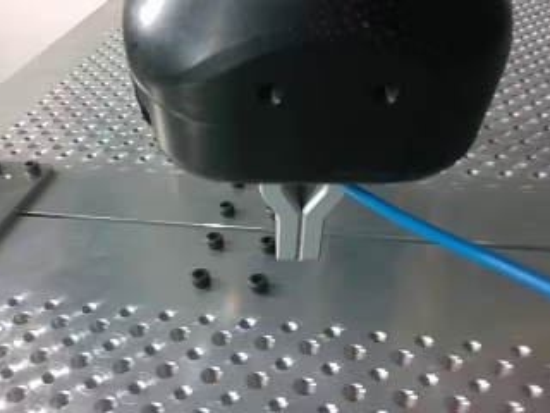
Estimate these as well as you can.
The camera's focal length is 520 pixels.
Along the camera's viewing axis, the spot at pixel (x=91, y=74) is 0.495 m out.
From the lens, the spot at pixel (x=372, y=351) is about 0.229 m away.
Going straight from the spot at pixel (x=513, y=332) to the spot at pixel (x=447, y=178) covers 0.123 m.
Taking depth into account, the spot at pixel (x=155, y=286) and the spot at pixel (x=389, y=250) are 0.125 m apart.
